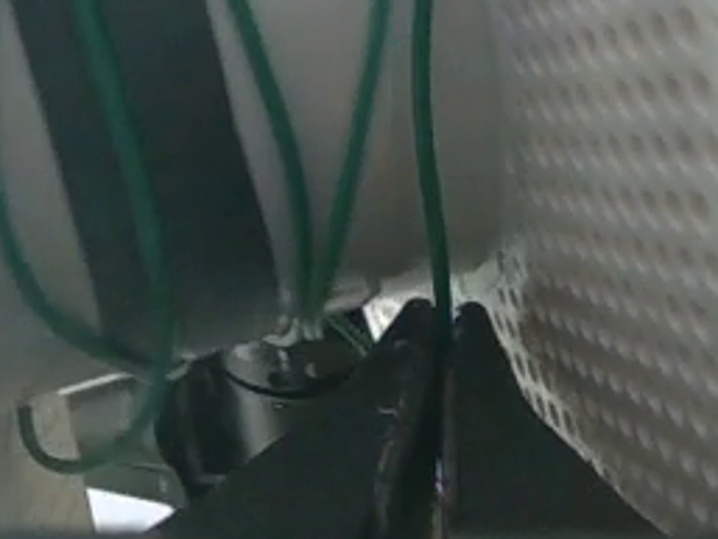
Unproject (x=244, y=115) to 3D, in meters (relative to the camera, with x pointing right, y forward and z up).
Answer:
(-0.011, 0.124, 0.016)

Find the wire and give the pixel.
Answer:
(423,62)

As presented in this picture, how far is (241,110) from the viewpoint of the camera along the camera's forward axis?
0.408 ft

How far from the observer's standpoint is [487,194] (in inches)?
5.11

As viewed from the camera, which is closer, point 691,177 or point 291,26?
point 691,177

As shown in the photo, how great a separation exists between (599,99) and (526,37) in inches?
0.65

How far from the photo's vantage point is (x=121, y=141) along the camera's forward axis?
0.402 feet

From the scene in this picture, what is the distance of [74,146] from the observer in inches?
4.84

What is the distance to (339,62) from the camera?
0.124 metres

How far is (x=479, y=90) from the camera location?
0.123 metres

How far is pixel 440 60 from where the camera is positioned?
0.123 metres

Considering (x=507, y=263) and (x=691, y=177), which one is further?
(x=507, y=263)

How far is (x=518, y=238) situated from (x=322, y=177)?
0.022m

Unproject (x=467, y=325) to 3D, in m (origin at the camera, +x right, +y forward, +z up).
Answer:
(0.012, 0.132, -0.006)

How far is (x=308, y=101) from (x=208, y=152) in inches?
0.45

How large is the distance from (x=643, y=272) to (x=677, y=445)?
15 millimetres

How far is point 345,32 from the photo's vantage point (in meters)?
0.123

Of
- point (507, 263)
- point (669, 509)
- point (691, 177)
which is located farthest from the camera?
point (507, 263)
